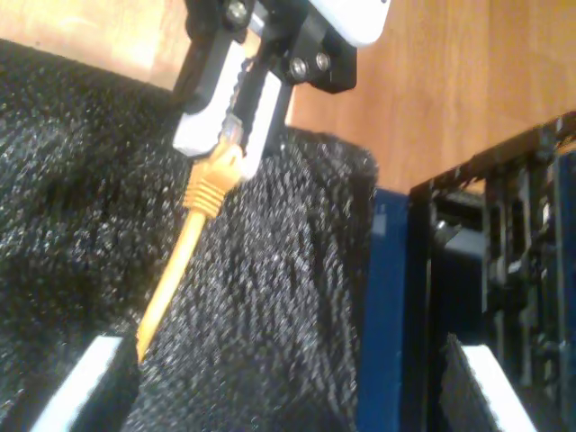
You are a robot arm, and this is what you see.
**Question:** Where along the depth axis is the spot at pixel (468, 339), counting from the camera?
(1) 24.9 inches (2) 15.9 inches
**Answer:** 1

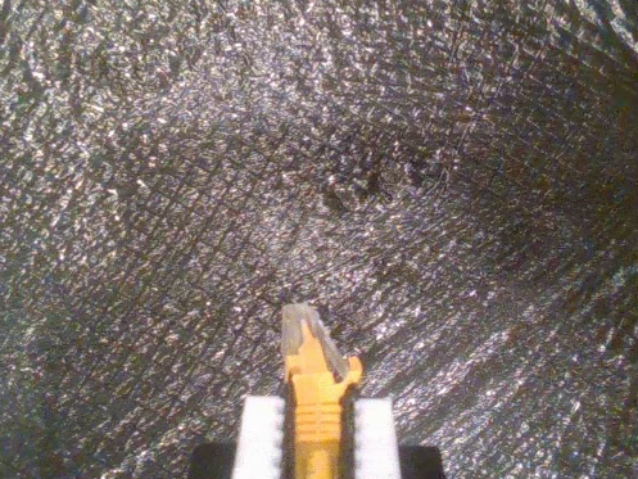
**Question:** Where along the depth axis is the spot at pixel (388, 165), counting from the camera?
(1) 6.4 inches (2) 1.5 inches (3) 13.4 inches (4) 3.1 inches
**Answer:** 3

